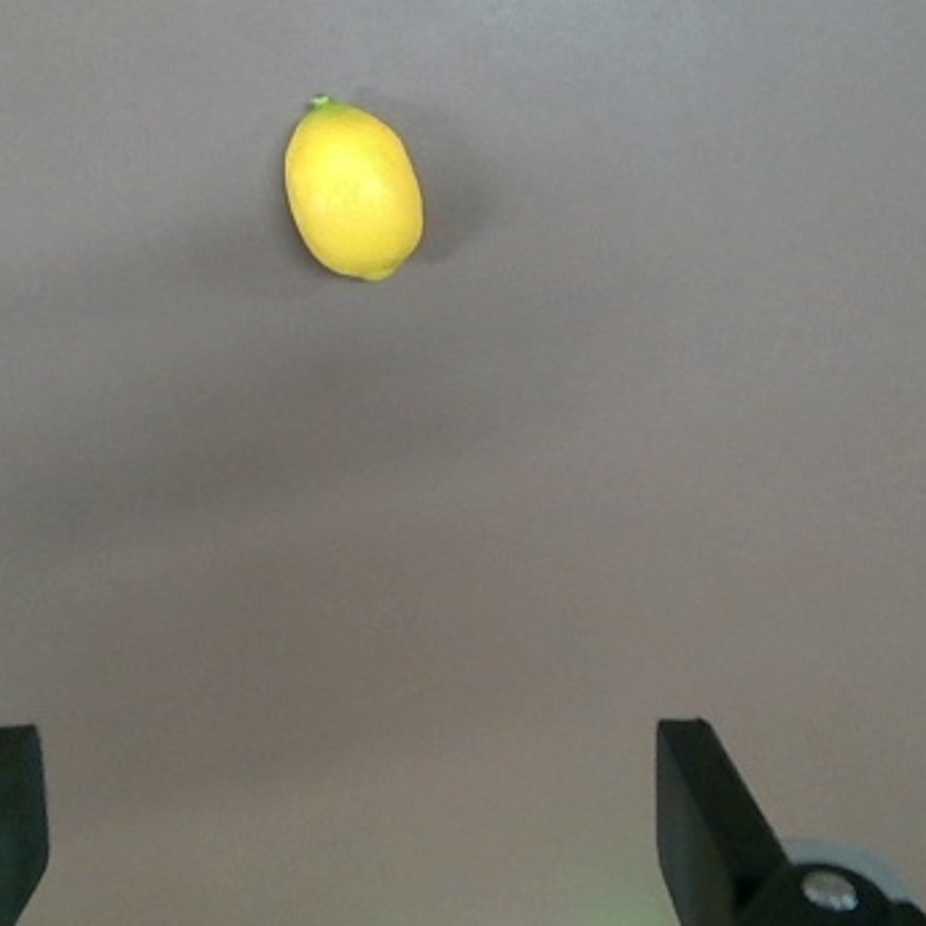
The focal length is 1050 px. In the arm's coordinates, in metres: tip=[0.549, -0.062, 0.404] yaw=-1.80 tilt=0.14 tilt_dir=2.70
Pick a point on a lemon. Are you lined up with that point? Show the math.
Lemon: at (351, 184)
Where the gripper would land: (414, 277)
Error right in the picture ≈ -0.026 m
Error up in the picture ≈ 0.055 m
Picture right, in the arm's axes = (cos(yaw), sin(yaw)) = (cos(-1.80), sin(-1.80)) = (-0.227, -0.974)
Picture up, in the arm's axes = (-sin(yaw), cos(yaw)) = (0.974, -0.227)
Move = error right × picture right + error up × picture up = -0.026 × (-0.227, -0.974) + 0.055 × (0.974, -0.227) = (0.059, 0.013) m
Goal = tip + move = (0.549, -0.062) + (0.059, 0.013) = (0.608, -0.049) m
Length of the move = √(0.059² + 0.013²) = 0.060 m
Lined up (within 0.02 m)? 0.060 ≥ 0.02, so no
